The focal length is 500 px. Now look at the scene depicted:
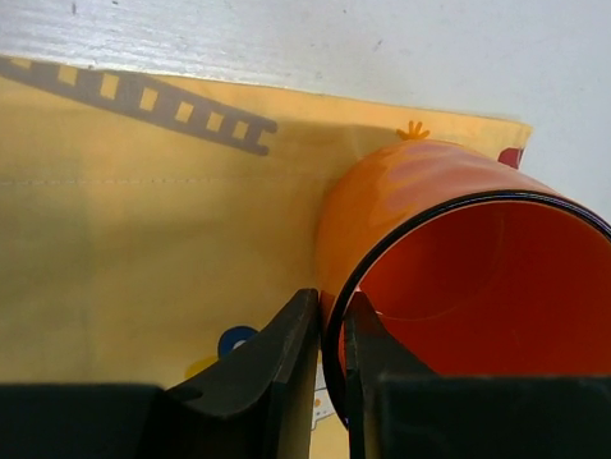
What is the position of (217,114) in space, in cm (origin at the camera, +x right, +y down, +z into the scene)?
(-2.7, -3.6, 16.1)

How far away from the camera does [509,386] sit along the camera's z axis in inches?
1.29

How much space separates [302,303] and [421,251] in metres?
0.073

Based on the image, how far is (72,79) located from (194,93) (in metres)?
0.033

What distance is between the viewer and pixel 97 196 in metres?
0.149

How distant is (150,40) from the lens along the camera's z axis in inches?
5.73

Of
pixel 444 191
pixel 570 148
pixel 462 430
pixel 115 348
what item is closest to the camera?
pixel 462 430

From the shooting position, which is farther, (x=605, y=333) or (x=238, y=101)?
(x=238, y=101)

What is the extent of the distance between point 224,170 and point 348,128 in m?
0.051

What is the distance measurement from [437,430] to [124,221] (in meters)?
0.140

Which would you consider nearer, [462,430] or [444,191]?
[462,430]

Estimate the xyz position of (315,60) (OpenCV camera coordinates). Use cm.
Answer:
(0.4, -5.8, 17.4)

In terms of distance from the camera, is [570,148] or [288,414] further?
[570,148]

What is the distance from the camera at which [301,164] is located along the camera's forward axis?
0.182m

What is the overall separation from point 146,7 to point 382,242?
0.307ft

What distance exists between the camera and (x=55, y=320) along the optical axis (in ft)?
0.497

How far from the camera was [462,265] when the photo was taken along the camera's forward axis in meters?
0.180

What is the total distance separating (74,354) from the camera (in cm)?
15.7

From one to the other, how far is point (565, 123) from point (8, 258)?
26.4 cm

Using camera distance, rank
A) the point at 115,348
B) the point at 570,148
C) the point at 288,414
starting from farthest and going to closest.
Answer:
the point at 570,148 > the point at 115,348 > the point at 288,414

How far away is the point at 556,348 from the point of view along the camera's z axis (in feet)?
0.479

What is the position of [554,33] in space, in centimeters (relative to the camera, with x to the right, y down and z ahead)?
(12.3, -9.7, 23.9)

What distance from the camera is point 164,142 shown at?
155mm
